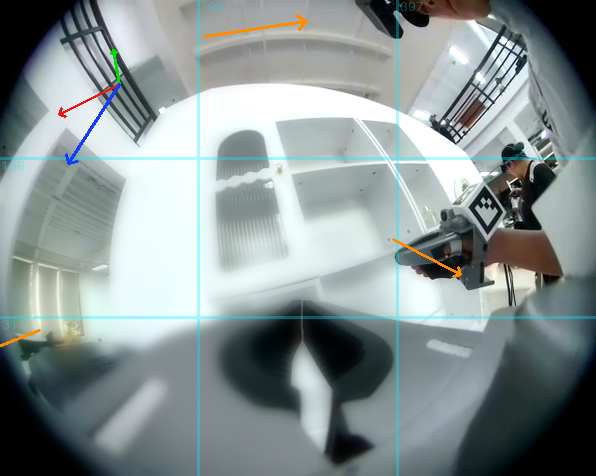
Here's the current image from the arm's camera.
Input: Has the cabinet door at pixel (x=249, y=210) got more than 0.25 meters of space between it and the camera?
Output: Yes.
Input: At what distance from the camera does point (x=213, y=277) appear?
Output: About 0.310 meters.
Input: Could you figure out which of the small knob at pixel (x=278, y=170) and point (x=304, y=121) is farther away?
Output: Point (x=304, y=121).
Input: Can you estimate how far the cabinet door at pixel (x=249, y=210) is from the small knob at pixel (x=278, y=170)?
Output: About 0.143 meters.
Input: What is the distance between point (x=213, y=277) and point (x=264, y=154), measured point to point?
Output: About 0.404 meters.
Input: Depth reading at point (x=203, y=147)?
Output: About 0.739 meters.
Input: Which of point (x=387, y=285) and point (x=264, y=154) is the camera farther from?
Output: Point (x=387, y=285).
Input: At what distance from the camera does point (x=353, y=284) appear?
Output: About 0.561 meters.
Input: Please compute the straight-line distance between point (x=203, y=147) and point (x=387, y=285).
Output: About 1.345 meters.
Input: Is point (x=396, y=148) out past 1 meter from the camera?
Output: No.
